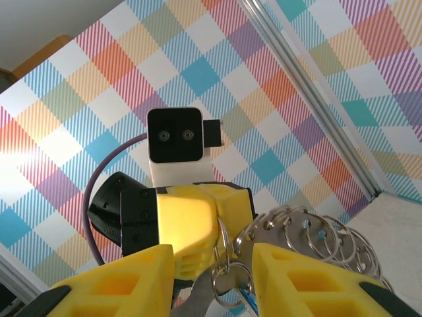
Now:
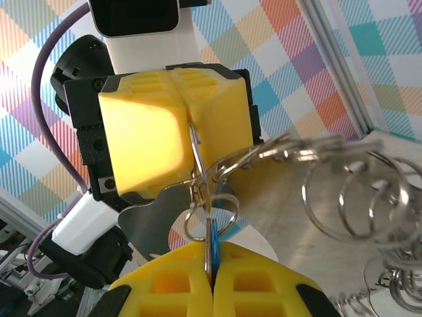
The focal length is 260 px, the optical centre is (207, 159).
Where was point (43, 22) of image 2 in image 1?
[74, 109]
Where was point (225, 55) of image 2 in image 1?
[231, 130]
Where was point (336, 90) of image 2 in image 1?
[338, 156]
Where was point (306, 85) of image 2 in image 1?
[308, 153]
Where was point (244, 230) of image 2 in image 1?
hidden
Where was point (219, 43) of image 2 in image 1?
[225, 119]
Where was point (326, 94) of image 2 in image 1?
[329, 160]
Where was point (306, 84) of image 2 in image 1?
[308, 151]
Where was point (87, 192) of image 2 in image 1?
hidden
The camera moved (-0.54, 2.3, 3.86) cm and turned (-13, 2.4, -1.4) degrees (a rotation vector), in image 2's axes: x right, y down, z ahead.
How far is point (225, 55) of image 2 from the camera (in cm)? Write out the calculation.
Match in image 1: (231, 130)
Lens distortion: small
Without the rotation = (231, 130) rotated by (13, -2.4, 1.4) degrees = (222, 68)
Shift in y = 68 - 55 = 13 px
Pixels from centre = 68 - 159 = -91 px
Depth = (focal length · move down - pixels from centre · move ahead) / shift = (260 · 2.3 - (-91) · 3.86) / 13 = (598 - (-351.26)) / 13 = 949.26 / 13 = 73.0 cm
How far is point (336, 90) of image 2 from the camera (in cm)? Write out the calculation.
Match in image 1: (338, 156)
Lens distortion: small
Without the rotation = (338, 156) rotated by (13, -2.4, 1.4) degrees = (329, 100)
Shift in y = 100 - 90 = 10 px
Pixels from centre = 100 - 159 = -59 px
Depth = (focal length · move down - pixels from centre · move ahead) / shift = (260 · 2.3 - (-59) · 3.86) / 10 = (598 - (-227.74)) / 10 = 825.74 / 10 = 82.6 cm
